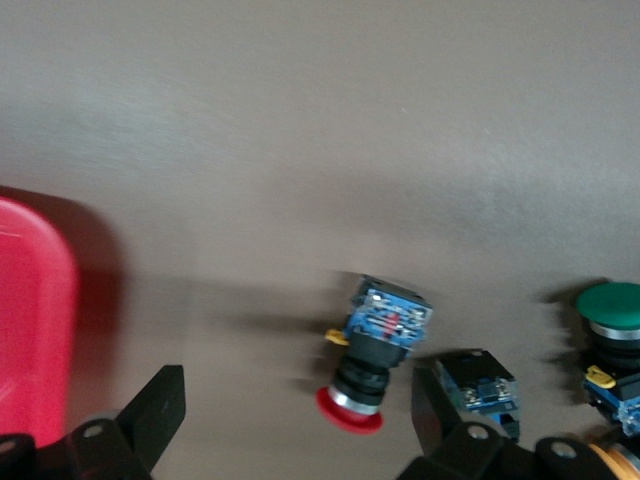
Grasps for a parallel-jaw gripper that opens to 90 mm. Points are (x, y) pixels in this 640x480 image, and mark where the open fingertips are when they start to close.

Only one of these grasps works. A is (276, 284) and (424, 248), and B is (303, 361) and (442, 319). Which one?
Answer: B

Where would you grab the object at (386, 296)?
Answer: [[309, 326], [410, 362]]

